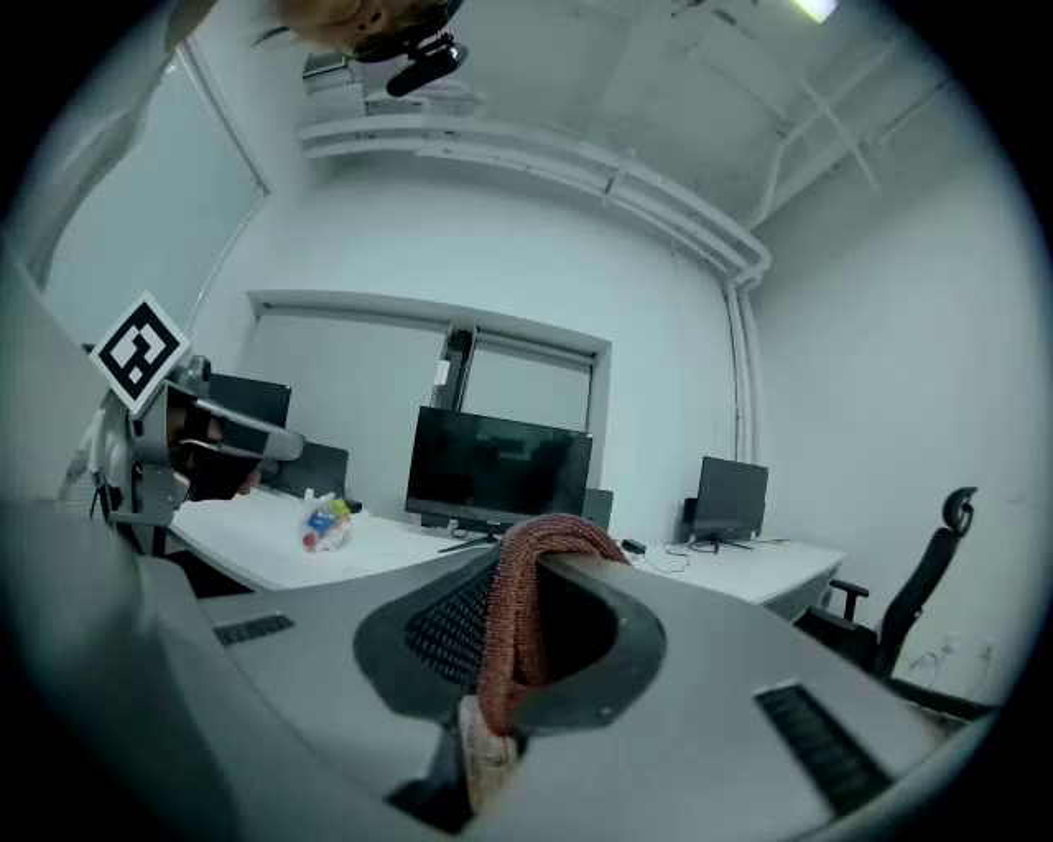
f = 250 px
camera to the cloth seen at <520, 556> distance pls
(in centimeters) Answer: The cloth seen at <520, 556> sits about 8.8 cm away.
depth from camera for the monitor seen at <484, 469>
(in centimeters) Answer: It's about 82.1 cm away.
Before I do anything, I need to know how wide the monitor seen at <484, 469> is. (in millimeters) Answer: 355 mm
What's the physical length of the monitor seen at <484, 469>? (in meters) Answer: Roughly 0.613 m at its longest.
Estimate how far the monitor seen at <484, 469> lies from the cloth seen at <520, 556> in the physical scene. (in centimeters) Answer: Around 75.0 cm, point to point.
